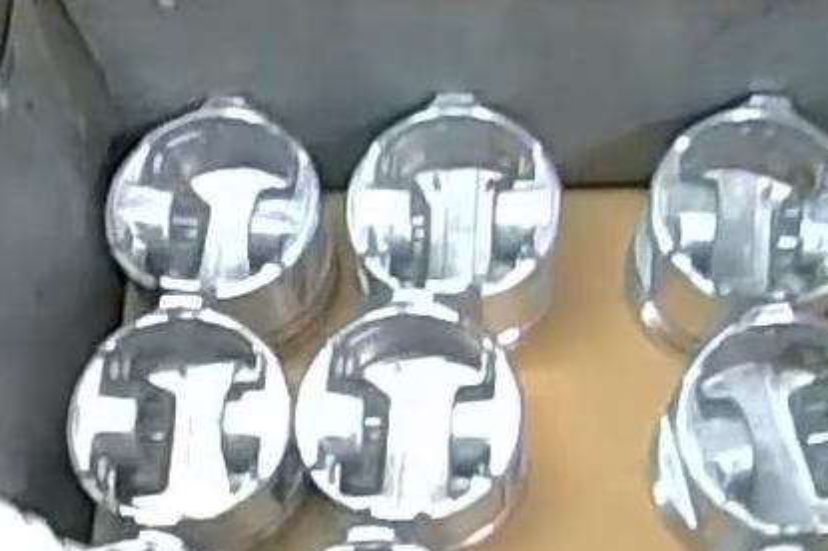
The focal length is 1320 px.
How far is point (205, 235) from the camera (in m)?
0.619
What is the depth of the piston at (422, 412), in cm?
61.5
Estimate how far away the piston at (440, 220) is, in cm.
64.7
